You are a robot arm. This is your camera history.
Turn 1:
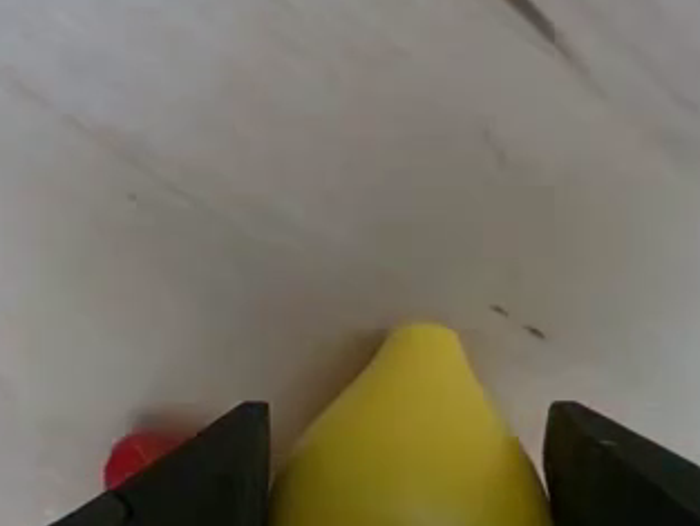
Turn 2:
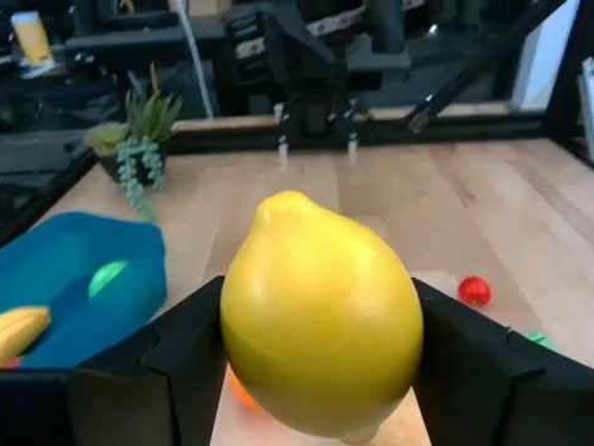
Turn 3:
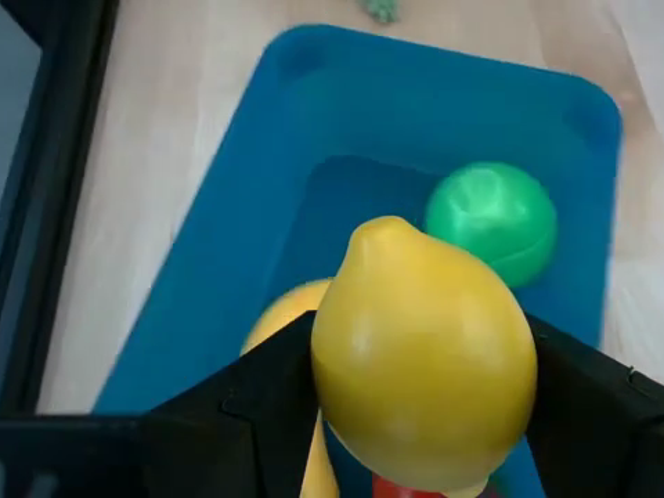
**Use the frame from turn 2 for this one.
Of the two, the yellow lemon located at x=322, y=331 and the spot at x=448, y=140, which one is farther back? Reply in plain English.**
The spot at x=448, y=140 is farther.

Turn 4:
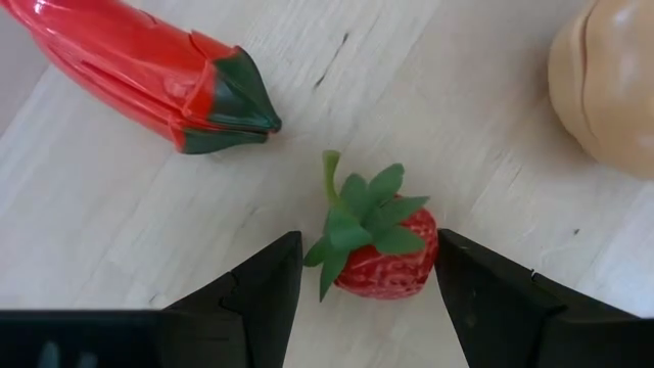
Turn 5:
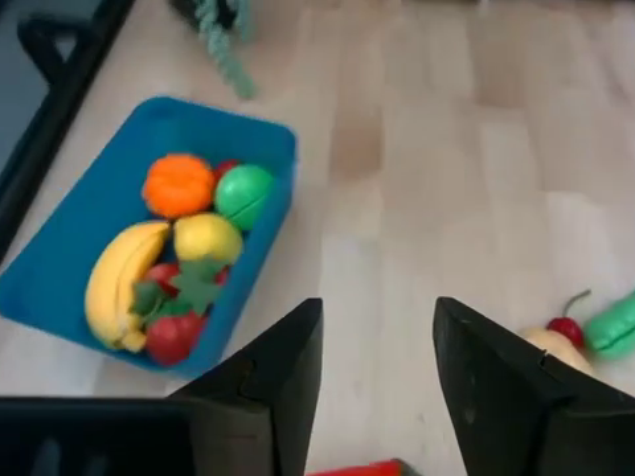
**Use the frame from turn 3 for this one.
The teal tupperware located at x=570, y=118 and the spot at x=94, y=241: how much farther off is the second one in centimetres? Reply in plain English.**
Estimated 6.4cm.

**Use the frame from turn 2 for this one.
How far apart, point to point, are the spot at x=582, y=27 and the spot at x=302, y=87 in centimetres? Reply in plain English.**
I'd say 37.3cm.

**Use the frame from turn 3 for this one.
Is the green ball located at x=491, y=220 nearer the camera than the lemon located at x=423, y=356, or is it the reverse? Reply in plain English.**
The lemon is closer to the camera.

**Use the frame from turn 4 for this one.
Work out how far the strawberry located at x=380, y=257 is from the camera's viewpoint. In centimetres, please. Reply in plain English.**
Approximately 8.3cm.

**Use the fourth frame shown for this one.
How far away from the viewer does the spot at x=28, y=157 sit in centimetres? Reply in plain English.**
10.0cm, roughly.

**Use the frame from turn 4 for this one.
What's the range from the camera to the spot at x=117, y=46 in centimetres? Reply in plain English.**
I'd say 7.5cm.

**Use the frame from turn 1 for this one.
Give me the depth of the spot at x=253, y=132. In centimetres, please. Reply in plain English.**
Its depth is about 10.9cm.

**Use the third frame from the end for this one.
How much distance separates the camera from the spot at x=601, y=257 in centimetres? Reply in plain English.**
Somewhere near 13.1cm.

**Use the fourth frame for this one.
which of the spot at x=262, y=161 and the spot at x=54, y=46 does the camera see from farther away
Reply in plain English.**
Farther: the spot at x=262, y=161

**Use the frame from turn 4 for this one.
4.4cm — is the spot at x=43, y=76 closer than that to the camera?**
no

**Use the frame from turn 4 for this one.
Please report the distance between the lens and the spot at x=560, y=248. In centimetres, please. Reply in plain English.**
About 11.3cm from the camera.

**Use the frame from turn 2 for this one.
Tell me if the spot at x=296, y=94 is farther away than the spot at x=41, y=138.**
no

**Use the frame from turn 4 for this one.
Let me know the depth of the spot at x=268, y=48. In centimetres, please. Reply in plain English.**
I'd say 10.4cm.

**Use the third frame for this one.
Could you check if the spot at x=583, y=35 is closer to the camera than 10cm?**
no

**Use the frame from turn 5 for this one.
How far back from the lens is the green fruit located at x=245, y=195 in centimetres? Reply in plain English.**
Roughly 30.9cm from the viewpoint.

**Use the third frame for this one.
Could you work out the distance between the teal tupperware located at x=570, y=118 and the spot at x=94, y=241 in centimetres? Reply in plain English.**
Somewhere around 20.8cm.

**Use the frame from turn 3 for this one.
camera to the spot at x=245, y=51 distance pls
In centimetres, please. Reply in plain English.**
The camera is 25.6cm from the spot at x=245, y=51.

